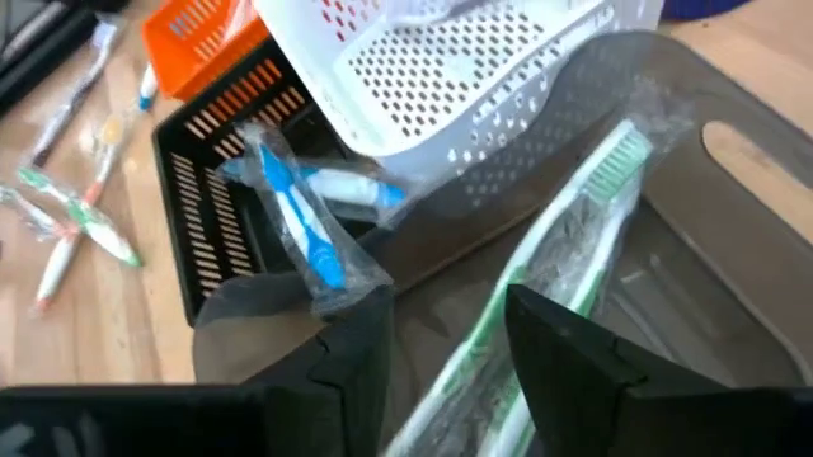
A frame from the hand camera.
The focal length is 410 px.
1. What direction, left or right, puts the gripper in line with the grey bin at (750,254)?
right
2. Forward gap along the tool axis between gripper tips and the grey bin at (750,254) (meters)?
0.035m
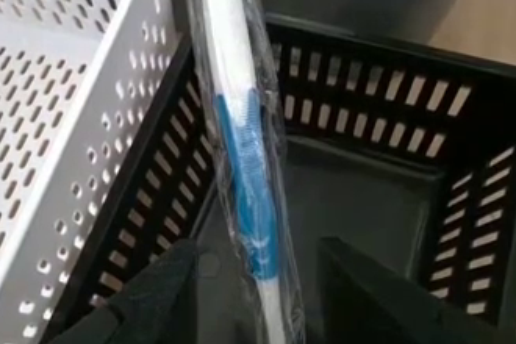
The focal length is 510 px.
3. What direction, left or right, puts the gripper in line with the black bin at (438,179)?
right
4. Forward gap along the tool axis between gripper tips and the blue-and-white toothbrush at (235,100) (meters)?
0.059m
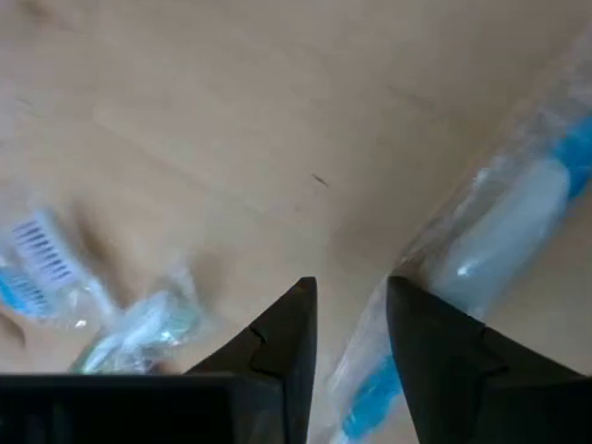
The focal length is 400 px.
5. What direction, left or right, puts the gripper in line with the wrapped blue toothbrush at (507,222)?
right
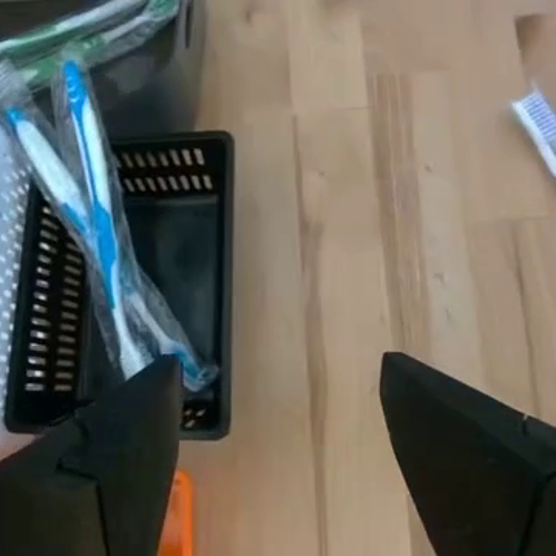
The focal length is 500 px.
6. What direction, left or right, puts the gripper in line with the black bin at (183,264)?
left
